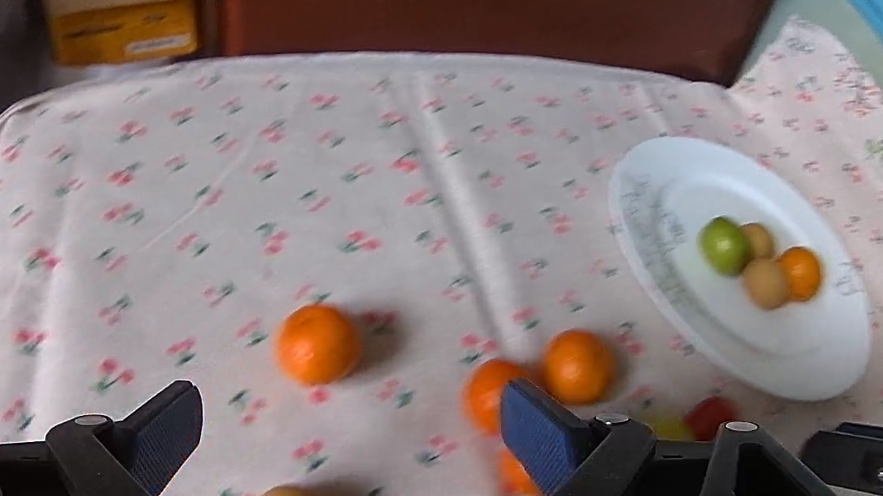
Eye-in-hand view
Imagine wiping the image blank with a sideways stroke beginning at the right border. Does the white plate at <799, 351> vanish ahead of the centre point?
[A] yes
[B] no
[A] yes
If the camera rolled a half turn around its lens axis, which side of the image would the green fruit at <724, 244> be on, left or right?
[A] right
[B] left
[B] left
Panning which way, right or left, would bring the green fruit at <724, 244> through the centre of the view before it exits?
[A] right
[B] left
[A] right
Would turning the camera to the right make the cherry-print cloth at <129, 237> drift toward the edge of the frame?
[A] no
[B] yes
[B] yes
